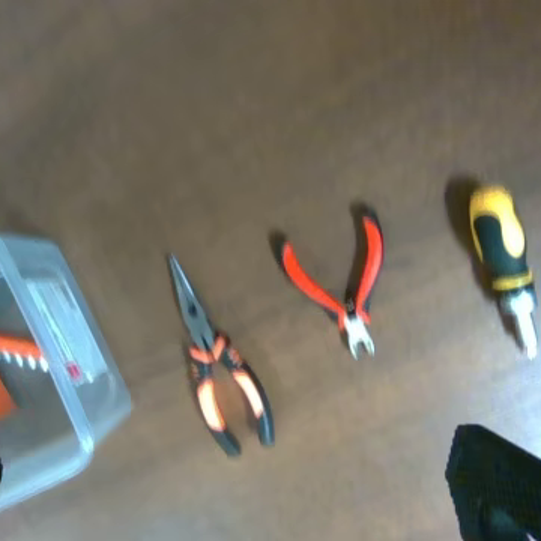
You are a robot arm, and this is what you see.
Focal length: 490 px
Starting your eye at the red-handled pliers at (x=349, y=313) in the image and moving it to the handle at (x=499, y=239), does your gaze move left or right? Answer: right
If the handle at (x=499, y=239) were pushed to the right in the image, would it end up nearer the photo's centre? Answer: no
